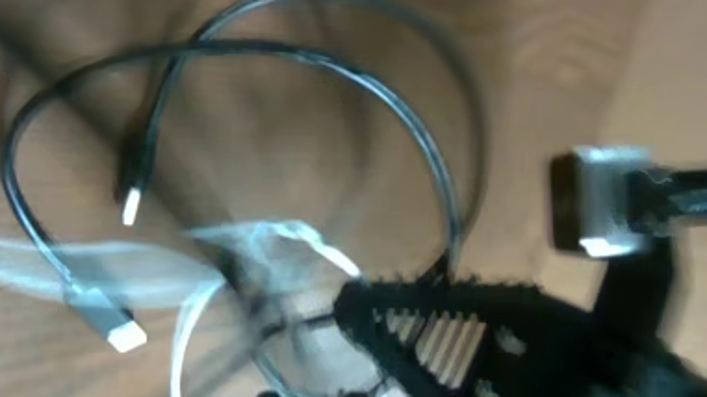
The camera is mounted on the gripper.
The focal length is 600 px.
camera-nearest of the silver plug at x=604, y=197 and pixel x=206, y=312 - the silver plug at x=604, y=197
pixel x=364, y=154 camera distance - 35.9 cm
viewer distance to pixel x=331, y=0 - 28.0 cm
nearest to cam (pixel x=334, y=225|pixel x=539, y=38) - pixel x=334, y=225
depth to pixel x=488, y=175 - 54.0 cm
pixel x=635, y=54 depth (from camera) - 79.1 cm
